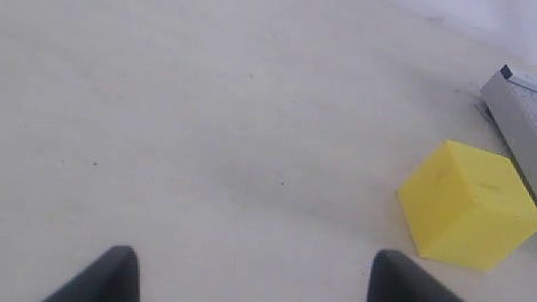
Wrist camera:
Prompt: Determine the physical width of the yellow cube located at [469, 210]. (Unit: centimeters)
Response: about 9.2cm

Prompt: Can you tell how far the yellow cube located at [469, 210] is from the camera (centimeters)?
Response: about 35.3cm

